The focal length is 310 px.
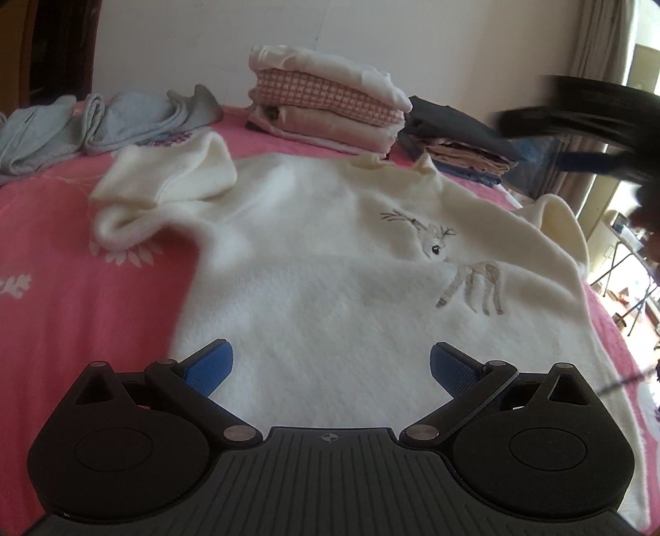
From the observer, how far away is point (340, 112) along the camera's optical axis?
503 millimetres

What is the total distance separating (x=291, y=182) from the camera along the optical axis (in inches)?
13.86

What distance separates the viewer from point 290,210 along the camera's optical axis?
0.311 m

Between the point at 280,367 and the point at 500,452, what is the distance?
145 mm

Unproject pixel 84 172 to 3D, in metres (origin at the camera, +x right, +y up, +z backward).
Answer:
(-0.312, 0.125, -0.282)

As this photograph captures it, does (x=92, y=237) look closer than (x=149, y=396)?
No

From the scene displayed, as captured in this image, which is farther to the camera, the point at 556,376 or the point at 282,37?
the point at 282,37

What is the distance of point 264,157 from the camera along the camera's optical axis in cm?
35.4

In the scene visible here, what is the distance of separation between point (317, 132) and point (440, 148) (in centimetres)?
25.9

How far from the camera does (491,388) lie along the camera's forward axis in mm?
78

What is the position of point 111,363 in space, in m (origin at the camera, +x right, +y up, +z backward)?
(-0.132, -0.055, -0.144)

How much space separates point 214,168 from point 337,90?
30.9 cm

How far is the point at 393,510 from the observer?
4.1cm

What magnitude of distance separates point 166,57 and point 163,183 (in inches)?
57.64

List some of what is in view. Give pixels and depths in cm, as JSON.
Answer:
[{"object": "sweater", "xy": [313, 256], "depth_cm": 26.5}, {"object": "grey-brown deer", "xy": [462, 268], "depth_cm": 31.3}, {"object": "pink bedspread", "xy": [74, 256], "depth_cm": 18.9}]

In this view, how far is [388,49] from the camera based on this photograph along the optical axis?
45.06 inches

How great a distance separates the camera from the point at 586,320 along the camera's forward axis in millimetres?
286

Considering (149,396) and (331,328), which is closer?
(149,396)
